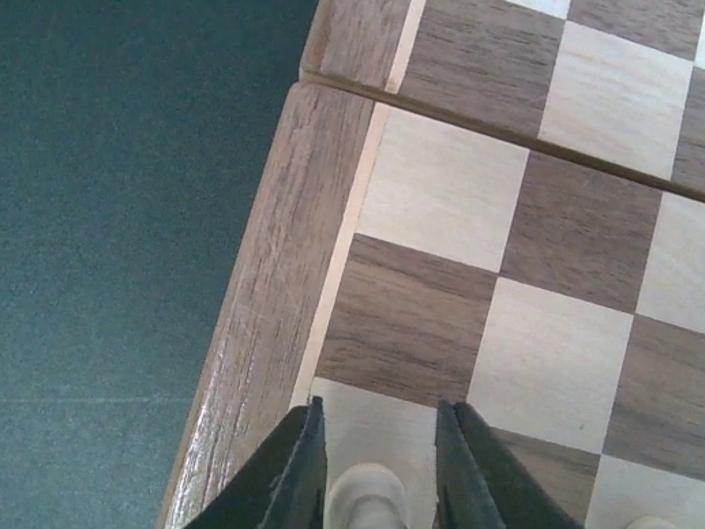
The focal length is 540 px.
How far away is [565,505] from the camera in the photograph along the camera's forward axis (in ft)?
0.354

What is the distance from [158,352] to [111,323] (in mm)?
13

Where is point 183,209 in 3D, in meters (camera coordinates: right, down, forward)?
(-0.041, -0.013, 0.130)

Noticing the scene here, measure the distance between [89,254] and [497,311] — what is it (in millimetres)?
95

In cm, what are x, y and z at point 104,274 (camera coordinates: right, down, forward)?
(-5.9, 0.2, 12.8)

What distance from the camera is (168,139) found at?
131 millimetres

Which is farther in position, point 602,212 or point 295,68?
point 295,68

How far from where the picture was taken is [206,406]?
0.343 ft

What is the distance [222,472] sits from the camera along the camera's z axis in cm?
10.4

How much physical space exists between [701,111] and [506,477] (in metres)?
0.097

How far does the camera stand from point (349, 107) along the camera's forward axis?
4.28 inches

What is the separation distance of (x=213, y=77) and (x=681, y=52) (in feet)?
0.359

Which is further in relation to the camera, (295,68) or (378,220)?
(295,68)

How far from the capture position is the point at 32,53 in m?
0.130

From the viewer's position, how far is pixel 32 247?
0.127 m

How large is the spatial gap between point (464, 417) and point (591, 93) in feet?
0.248

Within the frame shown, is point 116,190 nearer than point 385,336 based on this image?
No

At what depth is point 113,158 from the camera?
0.426ft

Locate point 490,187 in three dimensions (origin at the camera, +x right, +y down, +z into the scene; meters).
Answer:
(0.029, -0.016, 0.110)

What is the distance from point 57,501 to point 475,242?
4.37 inches

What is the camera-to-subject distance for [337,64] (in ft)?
0.358
